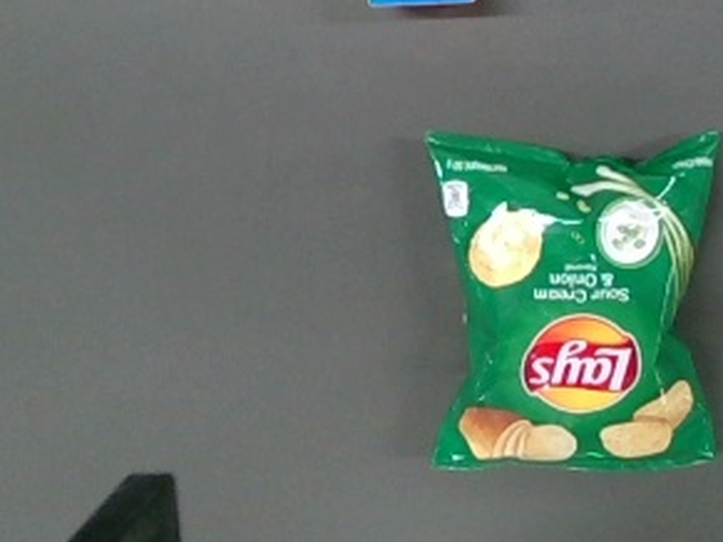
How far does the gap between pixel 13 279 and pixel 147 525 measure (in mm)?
531

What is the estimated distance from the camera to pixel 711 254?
0.560 meters

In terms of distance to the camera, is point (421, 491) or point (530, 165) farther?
point (421, 491)

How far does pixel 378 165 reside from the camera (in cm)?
57.9

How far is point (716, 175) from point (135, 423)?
396 millimetres

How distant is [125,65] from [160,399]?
21.0cm

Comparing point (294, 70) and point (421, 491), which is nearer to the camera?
point (294, 70)

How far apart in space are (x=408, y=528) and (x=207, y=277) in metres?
0.208

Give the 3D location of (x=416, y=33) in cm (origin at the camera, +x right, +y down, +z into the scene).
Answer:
(3.1, -13.7, 54.8)

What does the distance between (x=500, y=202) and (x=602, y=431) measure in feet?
0.488

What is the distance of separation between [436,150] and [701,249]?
173mm

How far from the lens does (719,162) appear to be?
1.773ft

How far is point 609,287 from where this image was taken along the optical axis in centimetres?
52.3

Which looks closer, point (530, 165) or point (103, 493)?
point (530, 165)

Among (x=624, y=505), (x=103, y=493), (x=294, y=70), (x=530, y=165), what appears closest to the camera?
(x=530, y=165)

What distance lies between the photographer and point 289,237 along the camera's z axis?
23.69 inches

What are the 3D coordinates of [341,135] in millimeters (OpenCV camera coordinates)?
(-11, -81, 576)

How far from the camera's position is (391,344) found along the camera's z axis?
2.013 ft

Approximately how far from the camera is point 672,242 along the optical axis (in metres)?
0.515

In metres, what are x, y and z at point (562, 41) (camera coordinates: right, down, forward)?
(0.115, -0.132, 0.535)

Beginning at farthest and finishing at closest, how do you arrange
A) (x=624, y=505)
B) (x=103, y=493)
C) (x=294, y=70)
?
(x=103, y=493) → (x=624, y=505) → (x=294, y=70)

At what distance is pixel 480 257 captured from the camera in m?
0.539

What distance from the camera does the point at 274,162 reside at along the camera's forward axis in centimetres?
58.8
